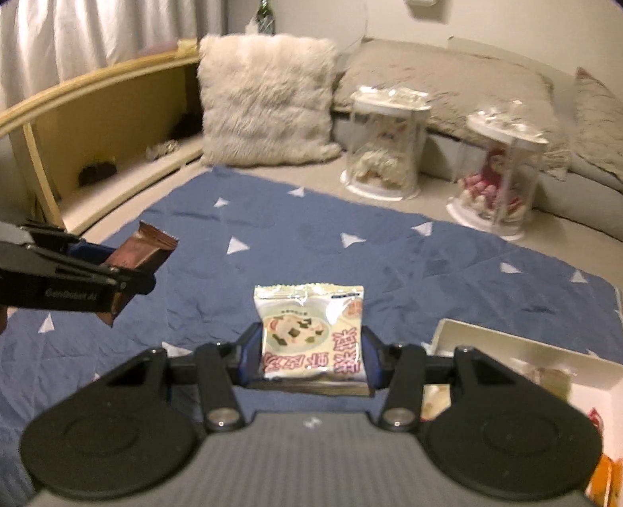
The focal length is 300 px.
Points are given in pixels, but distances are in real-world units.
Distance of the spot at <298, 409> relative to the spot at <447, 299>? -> 24.4 cm
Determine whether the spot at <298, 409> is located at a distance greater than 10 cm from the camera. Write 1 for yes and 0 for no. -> 1
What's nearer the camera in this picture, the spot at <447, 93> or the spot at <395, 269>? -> The spot at <395, 269>
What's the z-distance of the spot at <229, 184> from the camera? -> 62.1 cm
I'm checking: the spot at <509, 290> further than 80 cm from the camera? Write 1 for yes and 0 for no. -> 0
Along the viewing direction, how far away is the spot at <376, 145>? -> 62.6 cm
